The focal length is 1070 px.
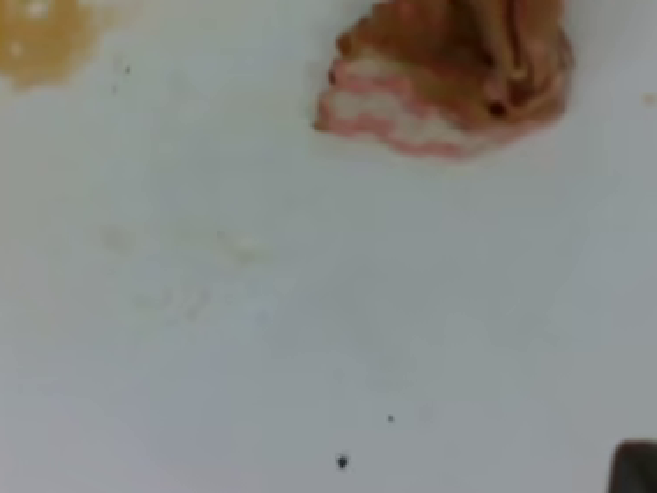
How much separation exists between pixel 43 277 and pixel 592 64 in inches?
7.30

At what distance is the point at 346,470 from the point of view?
0.335 m

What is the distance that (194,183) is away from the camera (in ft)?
1.117

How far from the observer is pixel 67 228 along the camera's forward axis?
1.118 ft

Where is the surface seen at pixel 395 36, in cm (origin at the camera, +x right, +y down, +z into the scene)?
(2.0, -6.4, 32.9)

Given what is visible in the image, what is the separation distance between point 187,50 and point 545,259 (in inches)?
5.15

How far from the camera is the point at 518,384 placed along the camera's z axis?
336 millimetres

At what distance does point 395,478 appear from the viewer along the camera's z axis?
33.5cm

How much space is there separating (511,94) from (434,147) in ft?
0.092

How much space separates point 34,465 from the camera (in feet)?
1.105

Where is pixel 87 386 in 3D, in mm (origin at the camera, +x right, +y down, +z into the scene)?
(-77, 45, 338)

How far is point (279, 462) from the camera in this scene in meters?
0.335

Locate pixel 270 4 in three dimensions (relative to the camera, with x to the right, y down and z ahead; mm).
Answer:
(-19, -78, 343)

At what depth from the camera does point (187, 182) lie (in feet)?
1.117

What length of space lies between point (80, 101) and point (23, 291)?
64 mm

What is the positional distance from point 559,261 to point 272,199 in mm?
91

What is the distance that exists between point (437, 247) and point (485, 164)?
0.097 feet

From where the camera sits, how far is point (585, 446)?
0.335 meters
